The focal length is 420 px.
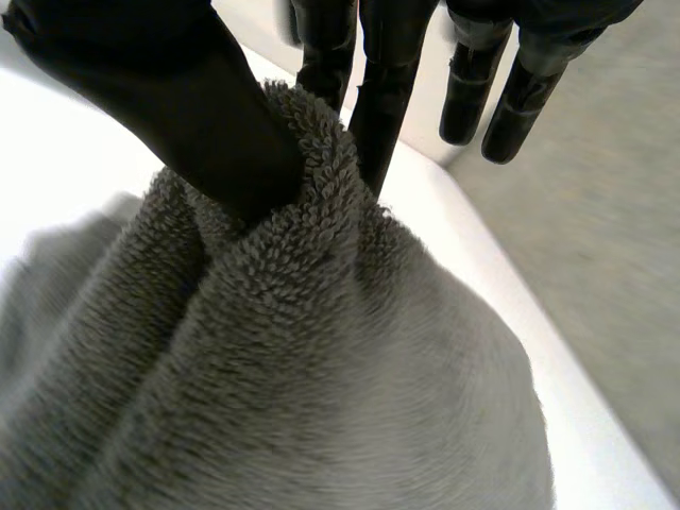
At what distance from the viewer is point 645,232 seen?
0.57 meters

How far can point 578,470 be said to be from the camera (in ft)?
1.53

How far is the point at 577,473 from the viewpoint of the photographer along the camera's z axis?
18.12 inches

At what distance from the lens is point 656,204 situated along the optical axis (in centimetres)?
56.5

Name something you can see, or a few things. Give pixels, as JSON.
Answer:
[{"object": "fluffy towel", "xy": [309, 372]}]

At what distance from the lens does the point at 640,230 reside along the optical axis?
0.57 metres

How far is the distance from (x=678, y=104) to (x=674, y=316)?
0.946 feet

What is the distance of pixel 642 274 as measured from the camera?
562 mm

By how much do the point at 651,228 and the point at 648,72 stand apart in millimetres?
233

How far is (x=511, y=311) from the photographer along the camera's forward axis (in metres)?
0.64

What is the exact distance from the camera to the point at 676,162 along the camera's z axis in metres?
0.56

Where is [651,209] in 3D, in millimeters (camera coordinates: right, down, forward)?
(432, -57, 567)

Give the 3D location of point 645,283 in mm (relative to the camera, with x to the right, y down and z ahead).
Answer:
(415, 43, 557)

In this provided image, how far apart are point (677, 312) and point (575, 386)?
15.7 cm
